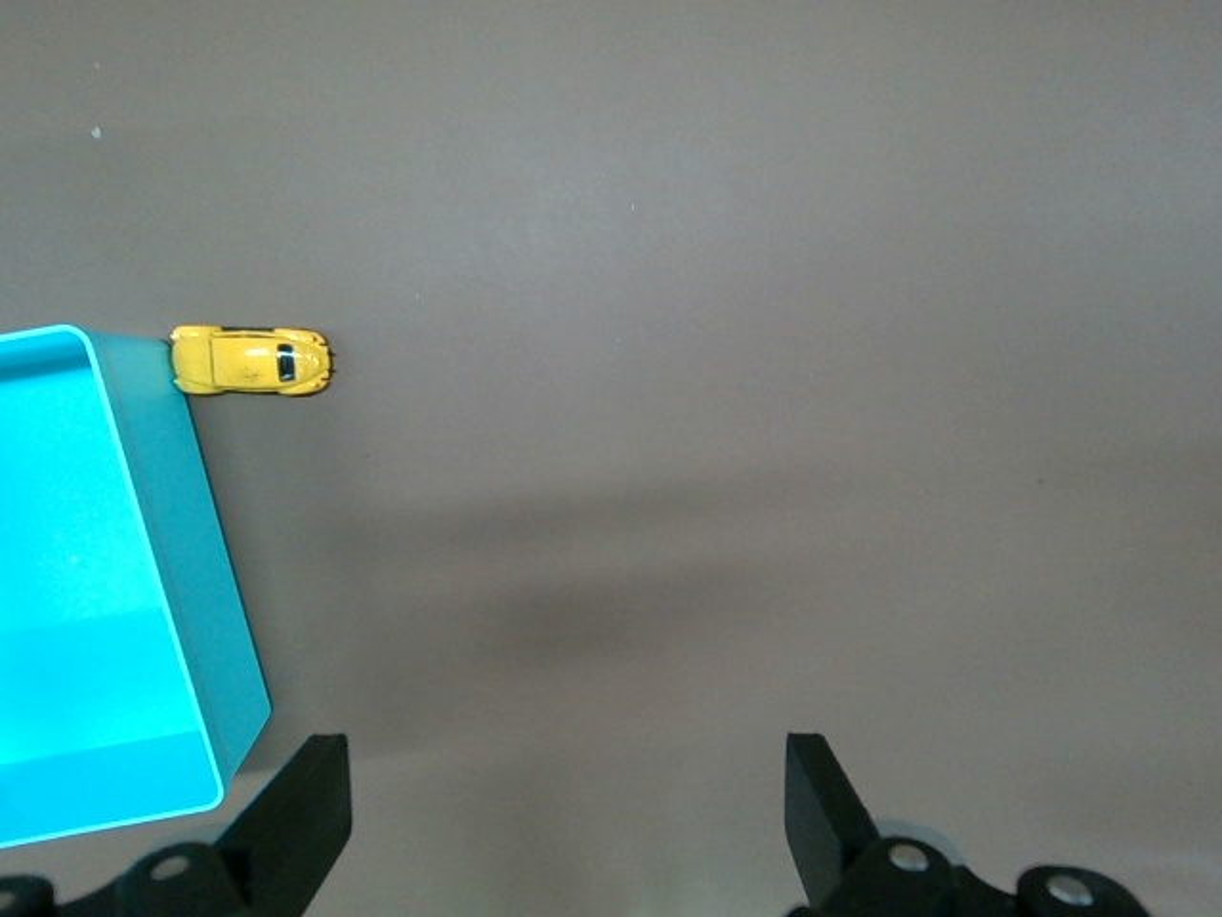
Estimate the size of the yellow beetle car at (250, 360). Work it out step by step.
Real span ≈ 10.7 cm
Edges: (172, 360), (331, 360)
Span in the image = 331 − 172 = 159 px
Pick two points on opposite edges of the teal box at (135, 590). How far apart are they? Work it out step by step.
Real span ≈ 33.4 cm
Edges: (135, 339), (135, 822)
Span in the image = 822 − 339 = 483 px
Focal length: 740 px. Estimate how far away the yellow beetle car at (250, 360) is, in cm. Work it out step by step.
Depth = focal length × real span ÷ span in the image = 740 × 10.7 ÷ 159 = 49.8 cm
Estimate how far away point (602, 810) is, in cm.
62.3
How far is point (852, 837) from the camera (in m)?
0.11
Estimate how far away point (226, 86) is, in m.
0.50
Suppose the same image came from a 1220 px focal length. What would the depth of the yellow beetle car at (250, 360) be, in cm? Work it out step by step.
Depth = focal length × real span ÷ span in the image = 1220 × 10.7 ÷ 159 = 82.1 cm
